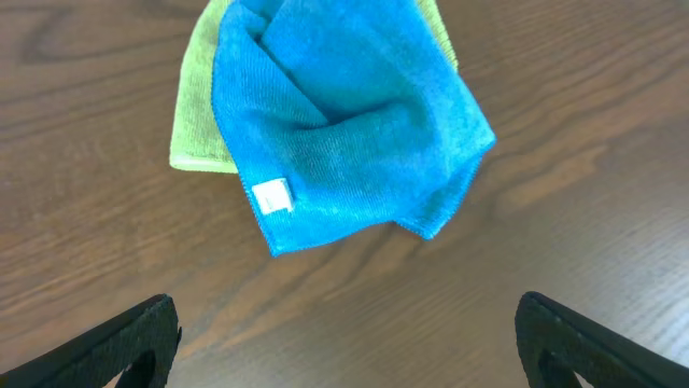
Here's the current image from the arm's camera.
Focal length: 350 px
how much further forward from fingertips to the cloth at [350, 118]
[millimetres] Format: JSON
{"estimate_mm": 156}
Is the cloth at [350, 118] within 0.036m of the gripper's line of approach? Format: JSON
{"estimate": true}
